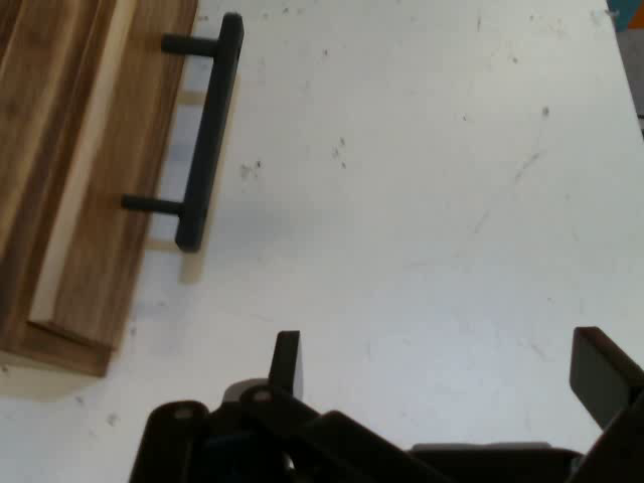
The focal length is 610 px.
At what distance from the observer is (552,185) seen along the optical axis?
0.468 metres

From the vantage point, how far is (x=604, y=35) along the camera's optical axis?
510mm

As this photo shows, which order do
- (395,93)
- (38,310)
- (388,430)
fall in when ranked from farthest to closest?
1. (395,93)
2. (388,430)
3. (38,310)

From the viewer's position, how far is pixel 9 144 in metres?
0.337

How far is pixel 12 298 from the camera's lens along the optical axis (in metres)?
0.320

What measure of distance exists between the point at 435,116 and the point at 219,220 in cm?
19.1

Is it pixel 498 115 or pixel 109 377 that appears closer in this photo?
pixel 109 377

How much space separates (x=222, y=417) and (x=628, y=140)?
0.449 m

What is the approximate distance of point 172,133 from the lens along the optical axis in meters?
0.495

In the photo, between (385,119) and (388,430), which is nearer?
(388,430)

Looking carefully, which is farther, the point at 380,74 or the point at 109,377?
the point at 380,74

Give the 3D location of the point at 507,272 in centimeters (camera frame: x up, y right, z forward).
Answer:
(-2.3, 13.5, 44.8)

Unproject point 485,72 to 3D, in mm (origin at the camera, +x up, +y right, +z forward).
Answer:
(138, 133, 502)

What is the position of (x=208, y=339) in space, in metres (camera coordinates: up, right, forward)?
(-0.072, -0.082, 0.441)

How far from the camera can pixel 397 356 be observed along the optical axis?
0.432 m

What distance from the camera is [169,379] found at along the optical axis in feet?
1.421

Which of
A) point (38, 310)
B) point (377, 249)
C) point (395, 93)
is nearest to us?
point (38, 310)

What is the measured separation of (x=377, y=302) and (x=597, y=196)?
18.5 centimetres

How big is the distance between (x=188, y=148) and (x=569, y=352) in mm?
324

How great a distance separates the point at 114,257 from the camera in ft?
1.335

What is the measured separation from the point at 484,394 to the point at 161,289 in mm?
244

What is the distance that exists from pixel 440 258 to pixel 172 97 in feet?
0.803

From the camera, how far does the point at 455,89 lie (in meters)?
0.498
